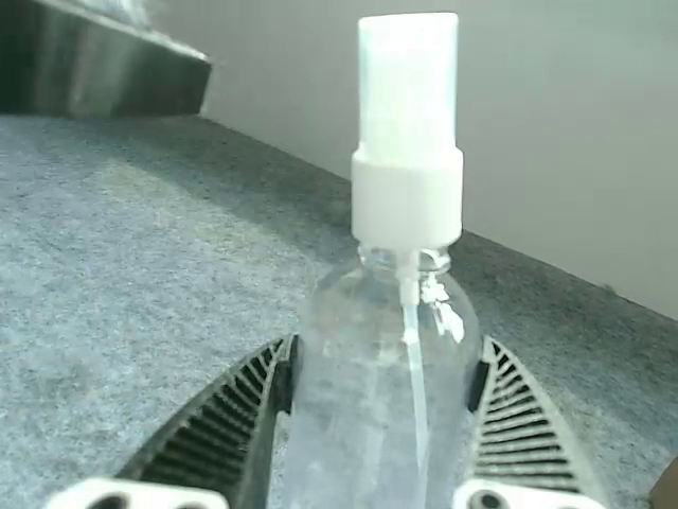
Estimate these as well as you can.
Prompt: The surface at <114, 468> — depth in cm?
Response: Around 22.2cm

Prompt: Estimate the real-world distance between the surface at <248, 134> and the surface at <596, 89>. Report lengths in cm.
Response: Around 40.2cm

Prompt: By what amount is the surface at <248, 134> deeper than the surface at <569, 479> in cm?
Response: Around 53.6cm

